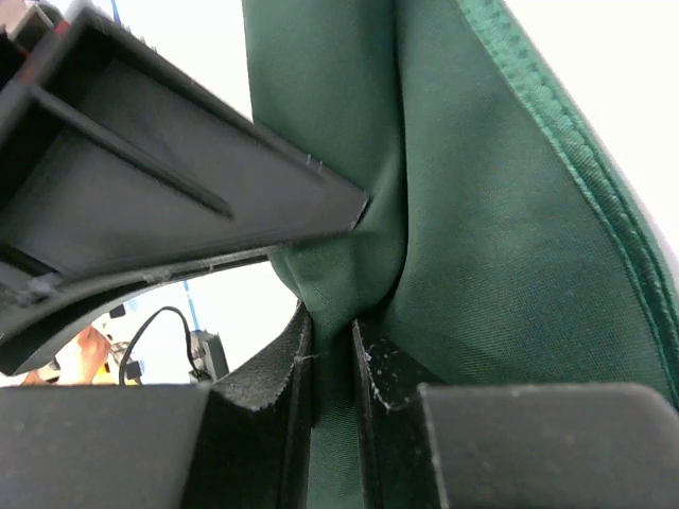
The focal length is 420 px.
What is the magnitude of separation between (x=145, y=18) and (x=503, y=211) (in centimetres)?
29.2

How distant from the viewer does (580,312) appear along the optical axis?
9.3 cm

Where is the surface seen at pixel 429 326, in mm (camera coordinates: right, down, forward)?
(27, 21, 123)

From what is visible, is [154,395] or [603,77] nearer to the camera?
[154,395]

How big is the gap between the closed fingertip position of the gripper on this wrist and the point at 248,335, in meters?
0.13

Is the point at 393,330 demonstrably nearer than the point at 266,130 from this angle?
No

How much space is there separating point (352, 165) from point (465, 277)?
0.05m

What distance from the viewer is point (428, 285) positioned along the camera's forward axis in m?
0.12

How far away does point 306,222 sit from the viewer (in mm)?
111

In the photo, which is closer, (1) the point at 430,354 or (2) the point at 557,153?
(2) the point at 557,153

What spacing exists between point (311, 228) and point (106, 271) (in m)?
0.05

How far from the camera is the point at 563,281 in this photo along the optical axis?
0.309 ft

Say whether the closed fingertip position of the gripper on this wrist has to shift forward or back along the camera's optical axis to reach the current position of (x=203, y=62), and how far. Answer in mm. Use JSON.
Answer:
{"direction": "forward", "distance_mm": 73}

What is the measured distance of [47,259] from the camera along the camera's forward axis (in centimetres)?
9.9

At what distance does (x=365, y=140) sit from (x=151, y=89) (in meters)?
0.06

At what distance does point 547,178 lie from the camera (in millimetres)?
93

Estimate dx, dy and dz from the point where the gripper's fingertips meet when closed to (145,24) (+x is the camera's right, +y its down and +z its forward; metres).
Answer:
(-0.132, -0.181, 0.137)

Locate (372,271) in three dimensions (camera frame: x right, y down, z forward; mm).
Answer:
(11, 5, 130)

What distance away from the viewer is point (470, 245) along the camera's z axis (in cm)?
10.9

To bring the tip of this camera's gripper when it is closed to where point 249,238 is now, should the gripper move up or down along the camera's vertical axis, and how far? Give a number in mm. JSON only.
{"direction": "up", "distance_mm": 25}

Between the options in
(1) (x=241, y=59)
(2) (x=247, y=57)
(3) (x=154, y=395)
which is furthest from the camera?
(1) (x=241, y=59)

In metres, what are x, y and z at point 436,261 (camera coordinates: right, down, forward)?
(0.028, 0.002, 0.118)

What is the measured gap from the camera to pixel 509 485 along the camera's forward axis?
30 mm

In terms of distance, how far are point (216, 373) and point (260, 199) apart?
0.24m

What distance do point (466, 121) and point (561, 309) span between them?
0.05 meters

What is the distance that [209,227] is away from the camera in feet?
0.35

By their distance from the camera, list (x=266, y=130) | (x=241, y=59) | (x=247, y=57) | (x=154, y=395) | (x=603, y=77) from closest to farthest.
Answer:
1. (x=154, y=395)
2. (x=603, y=77)
3. (x=266, y=130)
4. (x=247, y=57)
5. (x=241, y=59)
